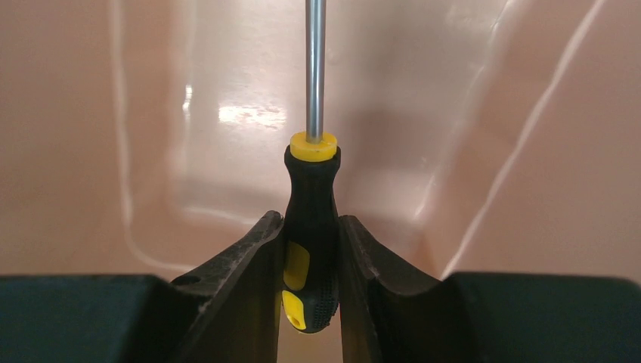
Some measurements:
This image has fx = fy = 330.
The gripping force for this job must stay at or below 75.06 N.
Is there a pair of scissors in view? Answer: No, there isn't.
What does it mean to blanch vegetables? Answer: Boil them briefly, then cool them quickly.
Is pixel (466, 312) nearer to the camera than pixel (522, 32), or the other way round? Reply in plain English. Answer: Pixel (466, 312) is nearer the lens.
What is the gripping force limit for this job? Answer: 75.06 N
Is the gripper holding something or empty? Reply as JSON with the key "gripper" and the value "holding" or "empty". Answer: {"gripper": "holding"}
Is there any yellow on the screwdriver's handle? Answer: Yes, there is.
